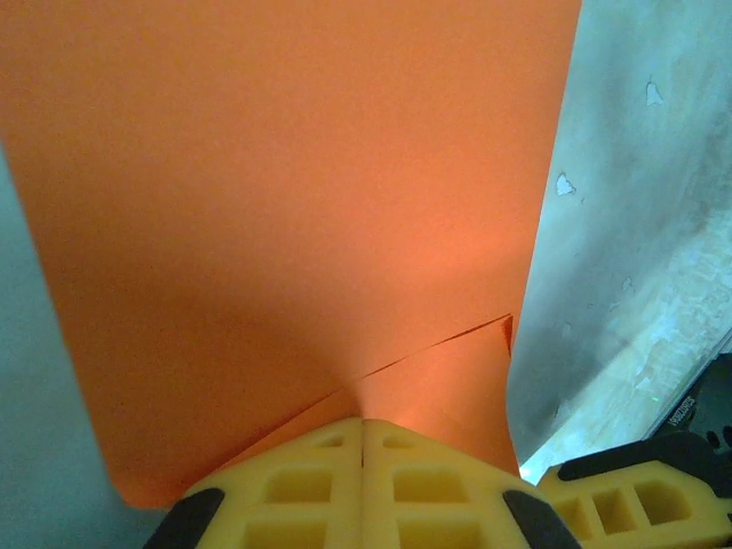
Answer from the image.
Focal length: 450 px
greater camera distance (point [564, 399], point [482, 302]): point [564, 399]
estimated depth of point [205, 240]: 0.061 metres
camera range to the paper at [297, 206]: 0.068 metres
point [525, 468] distance to camera: 0.167 metres
